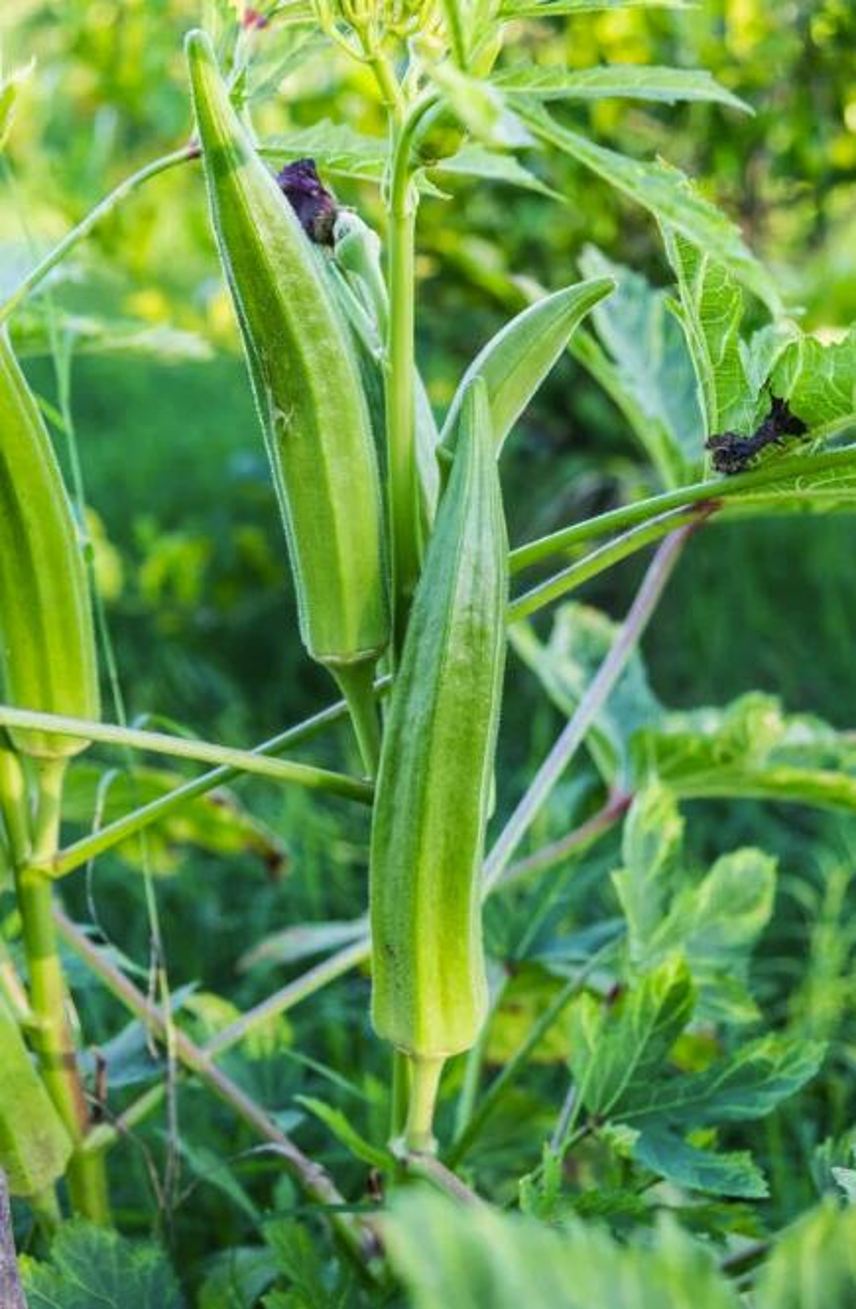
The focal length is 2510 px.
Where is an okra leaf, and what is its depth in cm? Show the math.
Pixel: (662, 199)
Endpoints: (516, 99), (780, 298)
Apparent size = sqrt((780 - 516)^2 + (298 - 99)^2) = 331 px
Physical size: about 6.1 cm
Depth = focal length * physical size / apparent size = 2510 * 6.1 / 331 = 46.3 cm
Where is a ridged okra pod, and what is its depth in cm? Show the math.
Pixel: (441, 780)
Endpoints: (412, 1146), (477, 378)
Apparent size = sqrt((477 - 412)^2 + (1146 - 378)^2) = 771 px
Physical size: about 16.0 cm
Depth = focal length * physical size / apparent size = 2510 * 16.0 / 771 = 52.1 cm
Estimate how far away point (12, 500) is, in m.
0.561
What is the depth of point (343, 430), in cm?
52.3
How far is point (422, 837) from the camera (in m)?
0.521
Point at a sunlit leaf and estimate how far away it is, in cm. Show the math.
Pixel: (614, 83)
Endpoints: (492, 79), (748, 107)
Apparent size = sqrt((748 - 492)^2 + (107 - 79)^2) = 258 px
Physical size: about 5.0 cm
Depth = focal length * physical size / apparent size = 2510 * 5.0 / 258 = 48.6 cm
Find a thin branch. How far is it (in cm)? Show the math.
Pixel: (587, 705)
Endpoints: (485, 890), (689, 524)
Apparent size = sqrt((689 - 485)^2 + (890 - 524)^2) = 419 px
Physical size: about 10.6 cm
Depth = focal length * physical size / apparent size = 2510 * 10.6 / 419 = 63.5 cm
